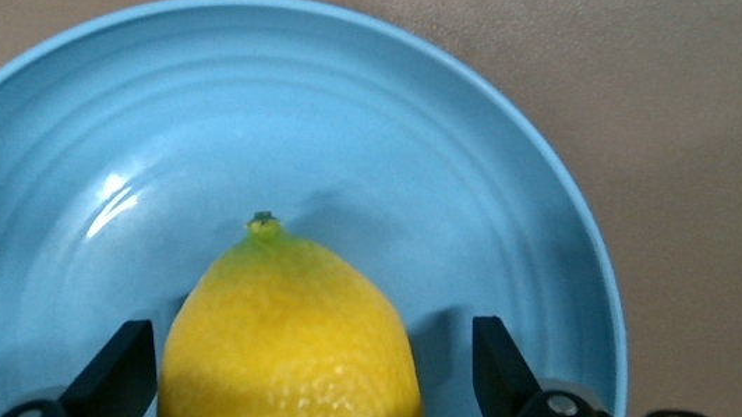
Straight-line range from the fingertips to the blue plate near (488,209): 0.064 m.
